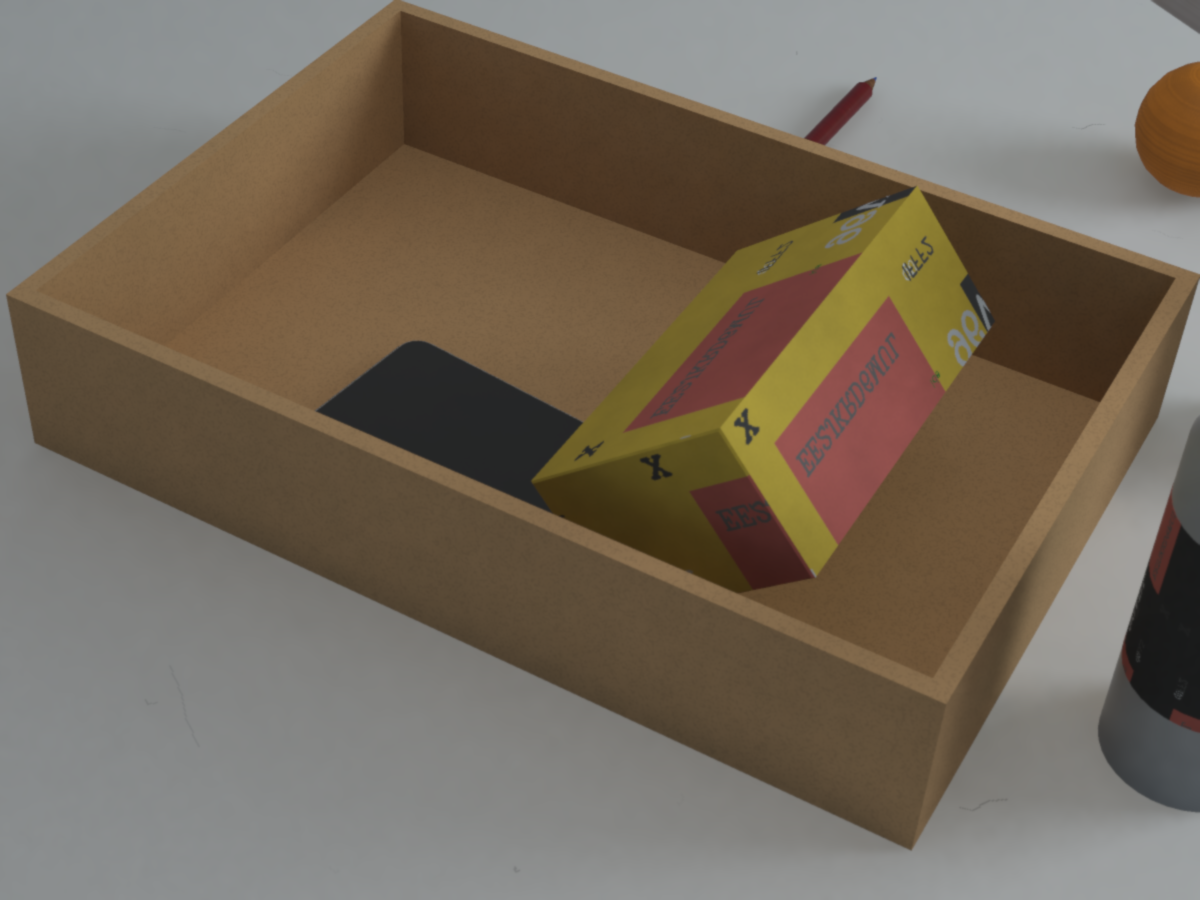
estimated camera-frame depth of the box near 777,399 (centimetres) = 69.5
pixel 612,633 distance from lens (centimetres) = 70.2
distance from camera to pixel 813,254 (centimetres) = 77.9
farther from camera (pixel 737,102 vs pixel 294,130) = pixel 737,102
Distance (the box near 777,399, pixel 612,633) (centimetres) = 9.8
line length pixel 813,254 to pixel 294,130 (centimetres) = 24.9
